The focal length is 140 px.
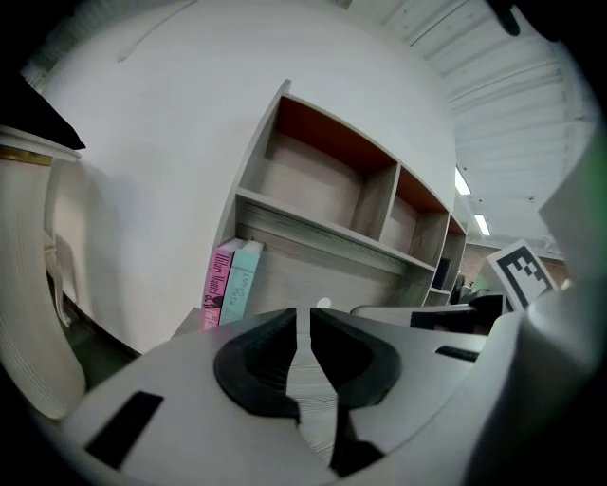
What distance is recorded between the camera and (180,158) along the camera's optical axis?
28.1 centimetres

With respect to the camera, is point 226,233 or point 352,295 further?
point 352,295

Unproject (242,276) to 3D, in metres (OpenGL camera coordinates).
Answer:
(-0.088, -0.052, -0.198)

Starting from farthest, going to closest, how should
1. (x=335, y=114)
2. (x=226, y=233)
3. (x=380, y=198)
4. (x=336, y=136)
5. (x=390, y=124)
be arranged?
(x=390, y=124), (x=335, y=114), (x=380, y=198), (x=336, y=136), (x=226, y=233)

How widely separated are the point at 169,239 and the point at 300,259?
0.368 metres

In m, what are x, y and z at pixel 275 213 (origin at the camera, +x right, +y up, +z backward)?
(-0.066, 0.068, -0.342)

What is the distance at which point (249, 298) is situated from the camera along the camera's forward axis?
1.228 feet

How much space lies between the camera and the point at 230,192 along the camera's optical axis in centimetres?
21.0

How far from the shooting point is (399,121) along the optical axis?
417 millimetres

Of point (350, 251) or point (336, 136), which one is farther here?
point (350, 251)

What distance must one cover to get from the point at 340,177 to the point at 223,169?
1.045ft

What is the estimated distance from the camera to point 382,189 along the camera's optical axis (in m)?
0.319

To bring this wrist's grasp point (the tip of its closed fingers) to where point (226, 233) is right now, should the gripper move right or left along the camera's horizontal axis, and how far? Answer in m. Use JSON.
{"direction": "left", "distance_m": 0.144}

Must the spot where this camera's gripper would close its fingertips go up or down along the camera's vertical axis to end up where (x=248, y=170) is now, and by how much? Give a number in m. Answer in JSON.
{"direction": "up", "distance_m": 0.180}

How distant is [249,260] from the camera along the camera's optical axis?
0.197 m

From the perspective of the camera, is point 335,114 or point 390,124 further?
point 390,124

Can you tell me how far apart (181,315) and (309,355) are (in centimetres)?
39.8

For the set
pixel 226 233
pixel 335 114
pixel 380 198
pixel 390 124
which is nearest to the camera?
pixel 226 233

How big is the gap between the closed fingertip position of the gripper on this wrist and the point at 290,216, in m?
0.227

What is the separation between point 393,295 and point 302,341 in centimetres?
39.3

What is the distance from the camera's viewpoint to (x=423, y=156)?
1.536 feet

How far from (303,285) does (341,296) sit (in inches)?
5.57

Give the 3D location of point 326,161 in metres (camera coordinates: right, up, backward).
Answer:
(0.069, 0.225, -0.373)

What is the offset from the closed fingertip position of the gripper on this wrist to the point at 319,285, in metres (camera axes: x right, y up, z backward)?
(0.042, -0.080, -0.309)

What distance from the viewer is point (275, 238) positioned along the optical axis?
14.51 inches

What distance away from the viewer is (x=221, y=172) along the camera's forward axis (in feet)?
1.035

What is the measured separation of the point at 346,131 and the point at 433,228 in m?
0.456
